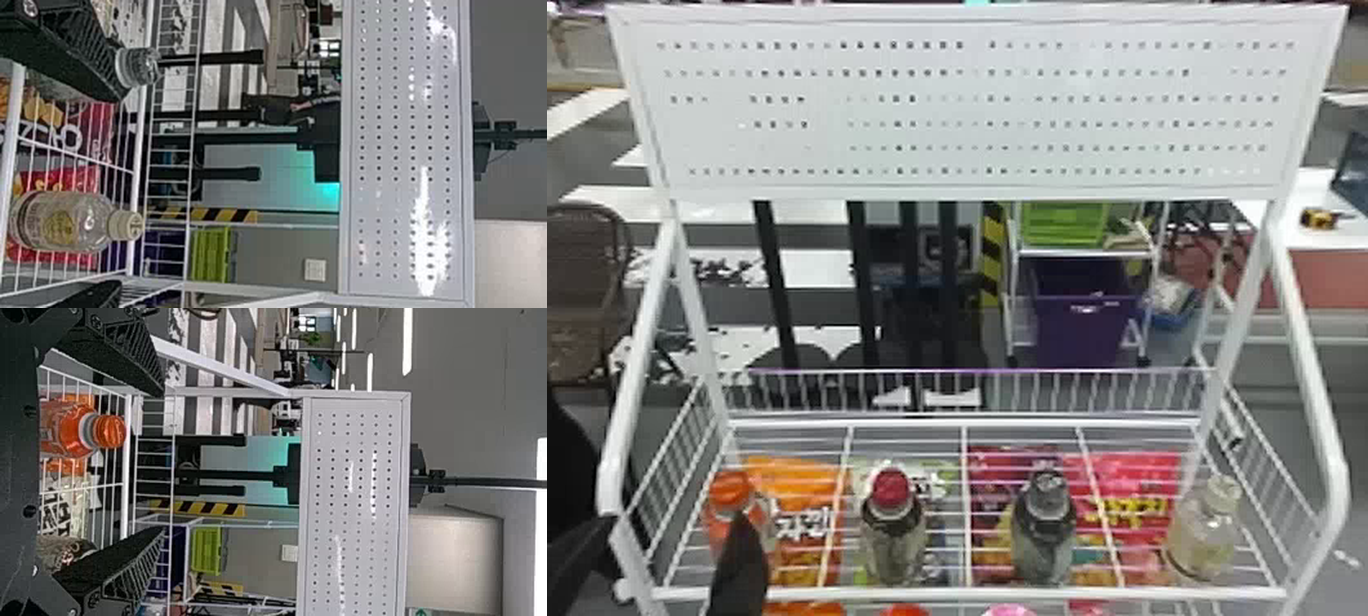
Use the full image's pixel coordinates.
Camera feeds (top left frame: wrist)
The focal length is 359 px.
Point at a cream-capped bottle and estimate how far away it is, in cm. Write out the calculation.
Position in the image: (68, 221)
Endpoints: (10, 222), (142, 222)
Span in the image = 142 - 10 = 132 px
True span ~ 13.0 cm
Distance = focal length * true span / span in the image = 359 * 13.0 / 132 = 35.4 cm
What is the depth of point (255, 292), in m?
0.56
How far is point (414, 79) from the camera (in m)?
0.56
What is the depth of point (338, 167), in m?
1.55
